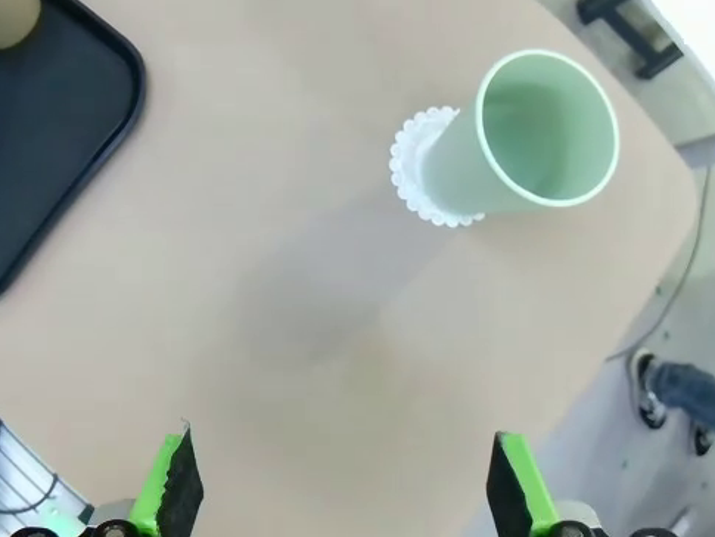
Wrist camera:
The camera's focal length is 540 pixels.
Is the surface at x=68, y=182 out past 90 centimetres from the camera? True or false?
false

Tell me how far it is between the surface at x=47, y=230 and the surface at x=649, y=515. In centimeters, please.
192.4 centimetres

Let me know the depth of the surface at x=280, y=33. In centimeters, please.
40.6 centimetres

